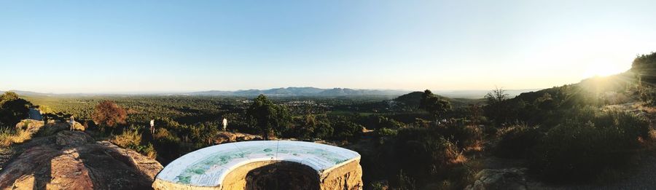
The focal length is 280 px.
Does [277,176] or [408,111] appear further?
[408,111]

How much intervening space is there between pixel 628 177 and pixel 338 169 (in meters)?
6.29

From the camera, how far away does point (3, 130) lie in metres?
12.3

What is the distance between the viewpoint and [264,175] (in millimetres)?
7895

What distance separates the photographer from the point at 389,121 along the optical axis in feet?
130

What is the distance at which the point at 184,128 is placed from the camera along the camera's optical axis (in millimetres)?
24203

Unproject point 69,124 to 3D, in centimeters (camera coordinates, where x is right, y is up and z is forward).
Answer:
(-1584, -179, 1731)

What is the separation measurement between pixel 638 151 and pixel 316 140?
16.7 meters

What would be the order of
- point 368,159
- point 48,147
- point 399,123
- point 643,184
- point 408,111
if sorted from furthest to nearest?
point 408,111 → point 399,123 → point 368,159 → point 48,147 → point 643,184

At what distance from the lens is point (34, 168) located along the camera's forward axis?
717 cm

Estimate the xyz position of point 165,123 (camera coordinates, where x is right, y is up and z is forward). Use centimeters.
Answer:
(-1625, -285, 2831)

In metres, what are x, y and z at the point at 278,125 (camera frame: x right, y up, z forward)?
(-4.06, -2.49, 22.97)

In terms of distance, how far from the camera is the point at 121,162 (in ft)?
29.6

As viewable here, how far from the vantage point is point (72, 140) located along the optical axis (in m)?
11.8

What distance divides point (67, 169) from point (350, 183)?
7.53 meters

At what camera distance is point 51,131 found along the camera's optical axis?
13812 millimetres

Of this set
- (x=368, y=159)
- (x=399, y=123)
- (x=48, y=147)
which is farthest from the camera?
(x=399, y=123)

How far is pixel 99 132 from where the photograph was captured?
17.2 metres

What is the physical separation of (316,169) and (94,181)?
572 cm

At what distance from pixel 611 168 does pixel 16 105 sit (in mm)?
36815

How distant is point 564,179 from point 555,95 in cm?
2660

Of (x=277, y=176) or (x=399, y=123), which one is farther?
(x=399, y=123)

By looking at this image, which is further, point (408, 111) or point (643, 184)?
point (408, 111)
